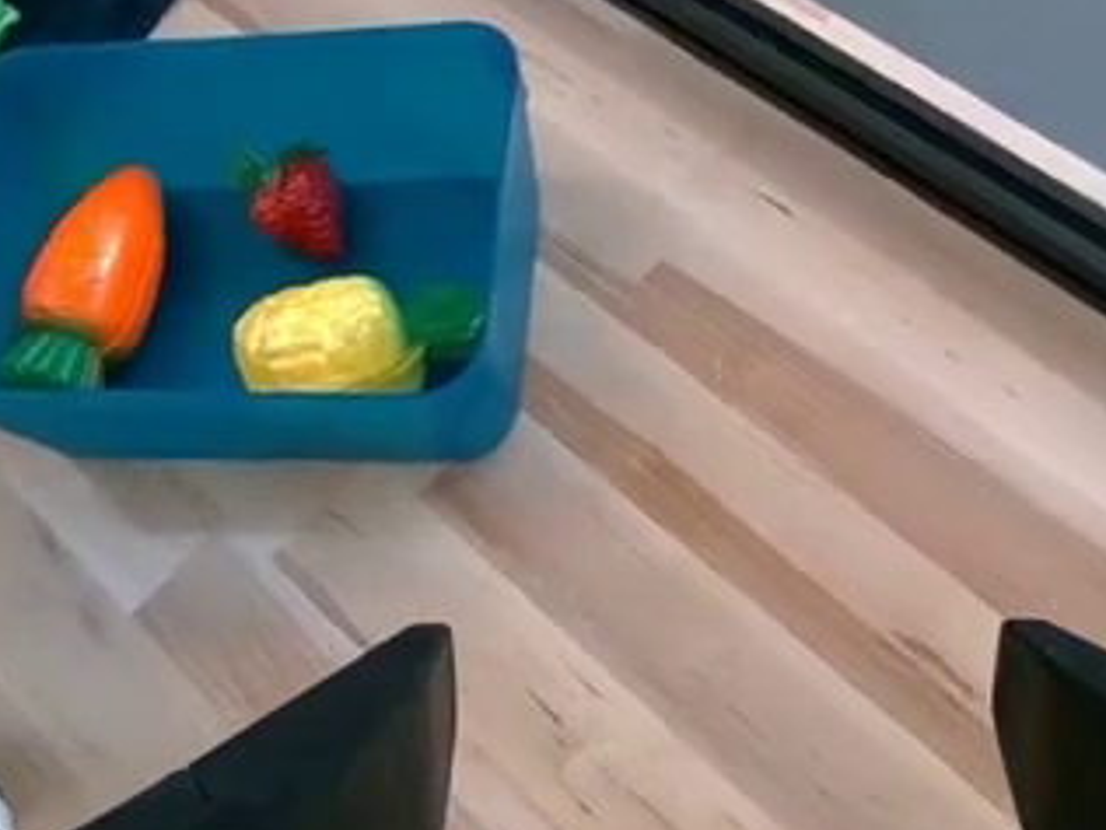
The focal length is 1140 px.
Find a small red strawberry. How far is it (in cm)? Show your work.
Pixel: (295, 190)
Endpoints: (289, 152), (296, 250)
Size in pixels = √((296 - 289)² + (250 - 152)²) = 98 px
Physical size ≈ 3.2 cm
Distance = focal length · physical size / size in pixels = 1140 · 3.2 / 98 = 37.2 cm
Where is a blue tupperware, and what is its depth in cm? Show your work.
Pixel: (404, 92)
Endpoints: (209, 458), (214, 41)
Size in pixels = √((214 - 209)² + (458 - 41)²) = 417 px
Physical size ≈ 13.4 cm
Distance = focal length · physical size / size in pixels = 1140 · 13.4 / 417 = 36.6 cm
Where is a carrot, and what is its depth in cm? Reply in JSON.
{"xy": [99, 264], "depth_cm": 37.6}
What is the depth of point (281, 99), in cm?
37.9
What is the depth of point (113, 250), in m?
0.378
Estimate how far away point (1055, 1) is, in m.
1.442
